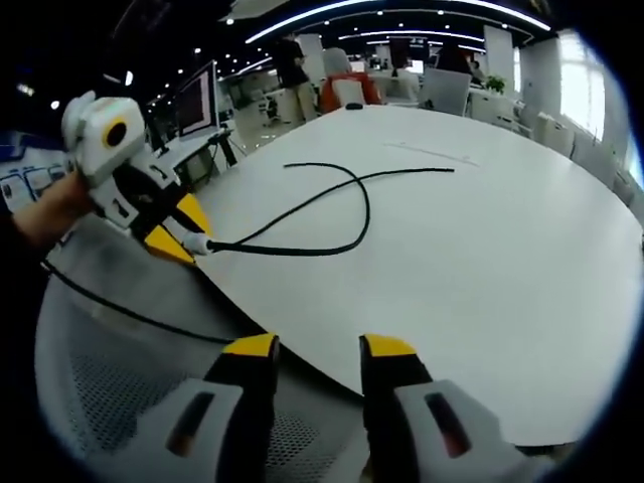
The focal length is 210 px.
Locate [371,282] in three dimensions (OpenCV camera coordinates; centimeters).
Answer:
(6.4, 5.0, 26.9)

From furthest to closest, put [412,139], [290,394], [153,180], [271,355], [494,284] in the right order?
[412,139] → [494,284] → [290,394] → [153,180] → [271,355]

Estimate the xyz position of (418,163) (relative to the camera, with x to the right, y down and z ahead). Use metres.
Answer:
(0.235, -0.198, 0.461)

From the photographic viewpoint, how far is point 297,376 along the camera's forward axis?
0.664ft

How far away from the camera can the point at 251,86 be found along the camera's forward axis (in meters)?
4.037

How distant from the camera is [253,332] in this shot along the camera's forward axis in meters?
0.252

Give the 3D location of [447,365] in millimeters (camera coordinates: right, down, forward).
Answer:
(134, 131, 171)

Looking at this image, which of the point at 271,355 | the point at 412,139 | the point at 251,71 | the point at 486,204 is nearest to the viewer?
the point at 271,355

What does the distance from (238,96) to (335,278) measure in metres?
5.856

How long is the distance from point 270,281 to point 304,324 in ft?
0.297

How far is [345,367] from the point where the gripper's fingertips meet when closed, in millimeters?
106

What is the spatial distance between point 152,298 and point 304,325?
333mm

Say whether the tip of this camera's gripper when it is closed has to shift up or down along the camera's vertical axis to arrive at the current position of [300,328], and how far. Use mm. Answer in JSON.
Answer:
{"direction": "down", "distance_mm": 42}

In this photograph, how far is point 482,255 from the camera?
25.3cm

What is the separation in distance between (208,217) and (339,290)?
1.277 feet

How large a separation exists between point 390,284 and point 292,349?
147mm

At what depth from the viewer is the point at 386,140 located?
591mm

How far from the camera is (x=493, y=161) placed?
1.398 feet

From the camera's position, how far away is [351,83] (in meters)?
1.854

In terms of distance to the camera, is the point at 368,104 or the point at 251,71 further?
the point at 251,71

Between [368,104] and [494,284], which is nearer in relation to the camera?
[494,284]

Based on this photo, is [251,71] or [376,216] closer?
[376,216]

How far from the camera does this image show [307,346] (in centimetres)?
22.5

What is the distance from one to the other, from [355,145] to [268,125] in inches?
181.20

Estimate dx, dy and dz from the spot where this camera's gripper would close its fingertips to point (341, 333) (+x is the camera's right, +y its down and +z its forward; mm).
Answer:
(17, 42, 104)

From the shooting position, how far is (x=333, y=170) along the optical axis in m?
0.497

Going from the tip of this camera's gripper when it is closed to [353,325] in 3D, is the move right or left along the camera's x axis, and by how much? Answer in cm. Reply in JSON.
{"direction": "right", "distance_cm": 3.2}
